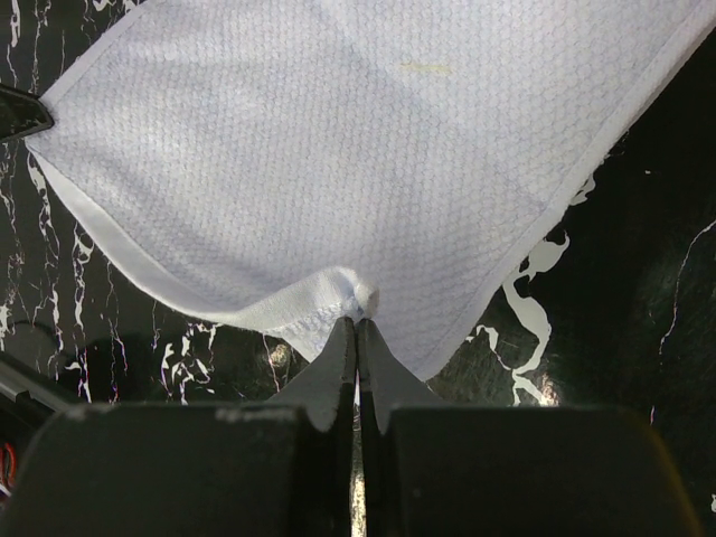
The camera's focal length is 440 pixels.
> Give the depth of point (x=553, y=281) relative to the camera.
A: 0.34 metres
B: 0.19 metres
B
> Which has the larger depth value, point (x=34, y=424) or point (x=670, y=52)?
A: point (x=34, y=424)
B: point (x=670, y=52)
A
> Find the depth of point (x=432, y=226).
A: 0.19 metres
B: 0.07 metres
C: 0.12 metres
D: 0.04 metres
A
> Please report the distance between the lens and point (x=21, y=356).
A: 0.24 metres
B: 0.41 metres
B
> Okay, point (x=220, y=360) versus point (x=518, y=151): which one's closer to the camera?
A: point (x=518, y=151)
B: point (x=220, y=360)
A
